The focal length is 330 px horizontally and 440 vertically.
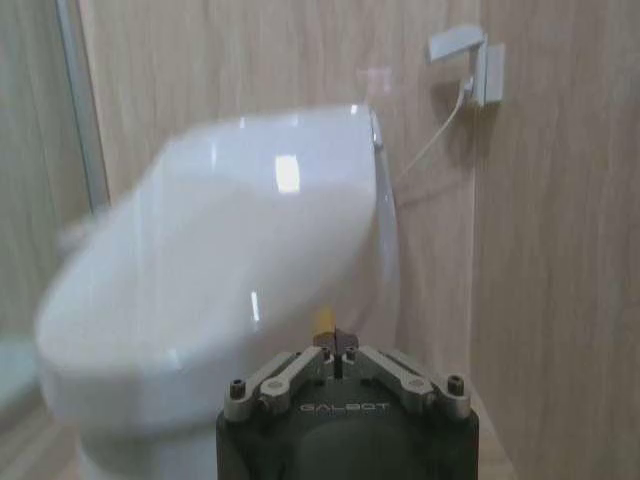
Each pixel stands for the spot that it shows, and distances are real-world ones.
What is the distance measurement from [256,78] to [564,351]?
2.532 feet

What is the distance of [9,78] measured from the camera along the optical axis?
72.9 centimetres

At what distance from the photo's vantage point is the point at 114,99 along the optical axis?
0.860 m

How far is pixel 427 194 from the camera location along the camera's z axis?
30.87 inches

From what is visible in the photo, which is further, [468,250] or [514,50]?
[468,250]

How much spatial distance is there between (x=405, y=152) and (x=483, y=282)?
0.306m

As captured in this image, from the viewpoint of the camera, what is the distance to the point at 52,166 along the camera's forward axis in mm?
815

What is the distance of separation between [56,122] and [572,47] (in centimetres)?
109.2

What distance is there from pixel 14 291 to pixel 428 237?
99.3cm

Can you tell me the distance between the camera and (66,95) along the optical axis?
842mm

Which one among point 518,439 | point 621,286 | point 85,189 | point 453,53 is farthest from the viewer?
point 85,189

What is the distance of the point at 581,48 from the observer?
404mm

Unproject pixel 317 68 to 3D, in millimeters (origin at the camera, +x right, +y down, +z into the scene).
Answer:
(-14, -337, 817)

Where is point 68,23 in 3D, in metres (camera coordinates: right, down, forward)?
(-0.668, -0.437, 0.839)

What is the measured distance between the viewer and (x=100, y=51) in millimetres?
851

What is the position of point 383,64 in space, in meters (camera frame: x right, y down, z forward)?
(0.151, -0.339, 0.803)

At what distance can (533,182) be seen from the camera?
1.692 feet

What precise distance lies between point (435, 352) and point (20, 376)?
3.177ft

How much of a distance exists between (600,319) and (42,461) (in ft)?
3.060

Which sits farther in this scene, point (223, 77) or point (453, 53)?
point (223, 77)

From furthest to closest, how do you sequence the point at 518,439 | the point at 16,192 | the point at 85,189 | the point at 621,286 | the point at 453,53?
the point at 85,189 → the point at 16,192 → the point at 453,53 → the point at 518,439 → the point at 621,286

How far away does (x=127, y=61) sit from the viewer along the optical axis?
2.771 ft
